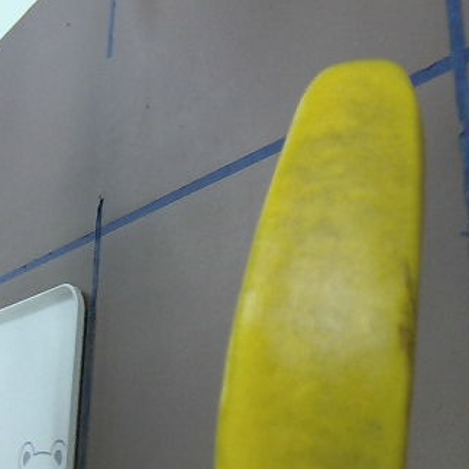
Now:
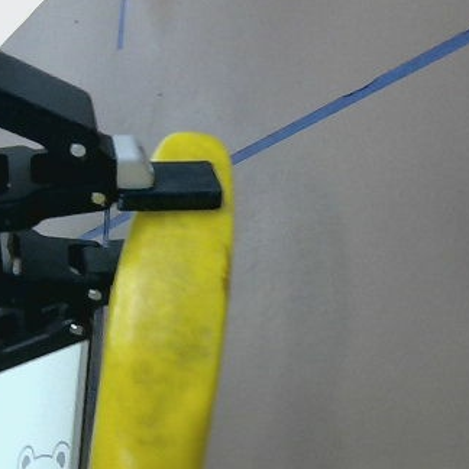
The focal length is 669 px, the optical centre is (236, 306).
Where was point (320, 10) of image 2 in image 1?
[295, 34]
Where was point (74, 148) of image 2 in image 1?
moved
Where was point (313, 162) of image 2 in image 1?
hidden
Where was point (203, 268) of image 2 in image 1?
moved
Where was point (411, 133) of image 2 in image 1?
hidden
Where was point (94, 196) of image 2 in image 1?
moved
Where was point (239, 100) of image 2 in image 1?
[220, 118]
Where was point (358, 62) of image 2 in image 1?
hidden
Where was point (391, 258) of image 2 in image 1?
hidden
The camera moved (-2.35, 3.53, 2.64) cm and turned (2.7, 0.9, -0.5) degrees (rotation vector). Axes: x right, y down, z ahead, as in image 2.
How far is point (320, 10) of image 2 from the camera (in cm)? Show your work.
In image 1: (295, 34)
Lens distortion: small
With the camera's turn undone = (295, 34) rotated by (-2.7, -0.9, 0.5) degrees = (286, 71)
Shift in y = 71 - 10 = 61 px
Pixels from centre = 71 - 306 = -235 px
Depth = (focal length · move down - pixels from centre · move ahead) / shift = (669 · 3.53 - (-235) · 2.64) / 61 = (2361.57 - (-620.4)) / 61 = 2981.97 / 61 = 48.9 cm
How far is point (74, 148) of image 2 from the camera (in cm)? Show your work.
In image 1: it moved, so can't triangulate
Depth ≈ 22.6 cm
